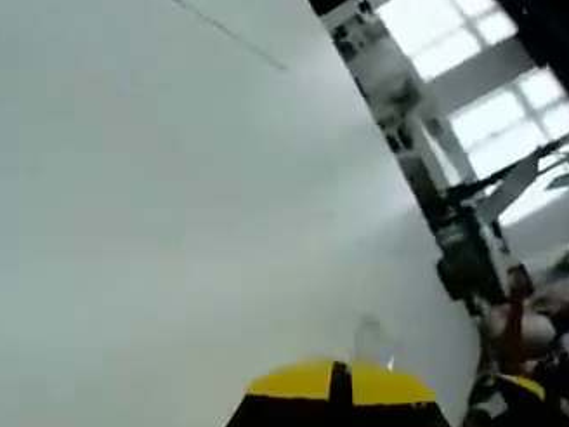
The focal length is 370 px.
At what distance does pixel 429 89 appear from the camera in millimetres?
4492

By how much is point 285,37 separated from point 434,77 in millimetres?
4614

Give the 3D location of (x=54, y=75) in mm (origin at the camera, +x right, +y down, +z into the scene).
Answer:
(-144, -79, 181)

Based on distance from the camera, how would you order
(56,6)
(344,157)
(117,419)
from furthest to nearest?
1. (344,157)
2. (56,6)
3. (117,419)

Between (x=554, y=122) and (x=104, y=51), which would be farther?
(x=554, y=122)

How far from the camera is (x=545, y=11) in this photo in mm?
2952

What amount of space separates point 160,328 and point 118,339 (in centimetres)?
2.6

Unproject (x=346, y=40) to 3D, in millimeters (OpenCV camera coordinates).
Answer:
(740, -2211, 4302)

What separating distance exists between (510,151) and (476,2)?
233.6 cm

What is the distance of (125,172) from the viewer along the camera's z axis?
8.08 inches

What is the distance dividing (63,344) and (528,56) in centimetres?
541.4

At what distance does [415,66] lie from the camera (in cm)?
459.4

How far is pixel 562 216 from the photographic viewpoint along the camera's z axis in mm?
3428

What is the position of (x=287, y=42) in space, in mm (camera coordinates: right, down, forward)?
(-3, -299, 599)

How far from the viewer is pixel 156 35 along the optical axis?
0.288 m

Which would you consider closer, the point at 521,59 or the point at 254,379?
the point at 254,379

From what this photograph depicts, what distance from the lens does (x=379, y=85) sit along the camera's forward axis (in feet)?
15.813

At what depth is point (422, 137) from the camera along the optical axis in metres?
2.083

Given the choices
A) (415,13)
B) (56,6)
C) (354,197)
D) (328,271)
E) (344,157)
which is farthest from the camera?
(415,13)

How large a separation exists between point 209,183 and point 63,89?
0.411 feet

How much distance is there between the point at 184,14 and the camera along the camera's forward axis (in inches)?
13.63

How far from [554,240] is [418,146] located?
2805 millimetres

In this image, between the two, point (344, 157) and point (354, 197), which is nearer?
point (354, 197)
